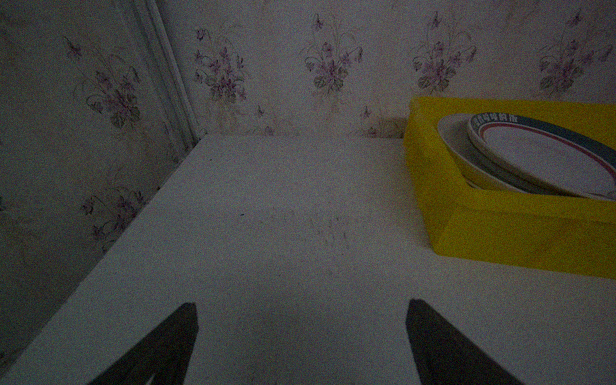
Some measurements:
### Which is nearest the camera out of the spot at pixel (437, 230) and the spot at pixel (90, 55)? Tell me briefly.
Pretty sure it's the spot at pixel (437, 230).

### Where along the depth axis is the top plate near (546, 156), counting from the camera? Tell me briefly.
Around 28.4 cm.

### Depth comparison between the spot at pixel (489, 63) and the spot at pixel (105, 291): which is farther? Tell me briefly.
I'd go with the spot at pixel (489, 63).

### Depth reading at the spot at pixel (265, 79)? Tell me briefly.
It's about 46.2 cm away.

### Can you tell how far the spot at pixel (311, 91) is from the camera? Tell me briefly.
Looks like 46.3 cm.

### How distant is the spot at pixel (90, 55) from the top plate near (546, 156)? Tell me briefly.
~64.0 cm

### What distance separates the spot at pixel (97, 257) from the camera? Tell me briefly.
I'd estimate 32.1 cm.

